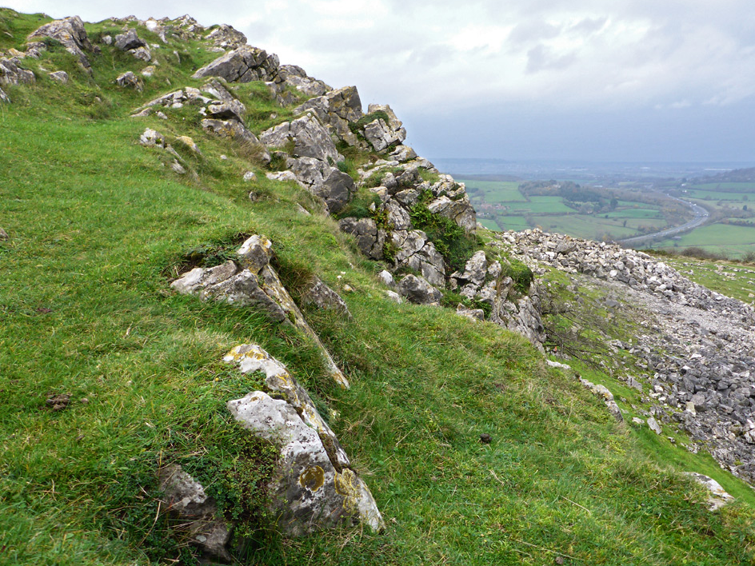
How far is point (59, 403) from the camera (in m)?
4.887
